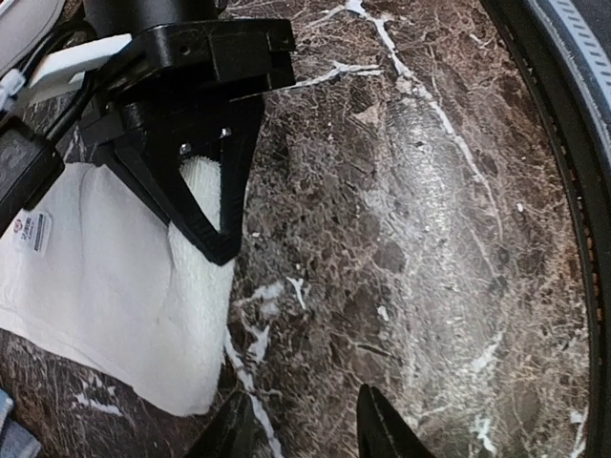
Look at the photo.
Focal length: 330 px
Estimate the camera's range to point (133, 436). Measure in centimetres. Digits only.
15.8

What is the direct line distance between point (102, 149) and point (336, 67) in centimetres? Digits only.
14.9

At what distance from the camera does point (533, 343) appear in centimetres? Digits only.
14.8

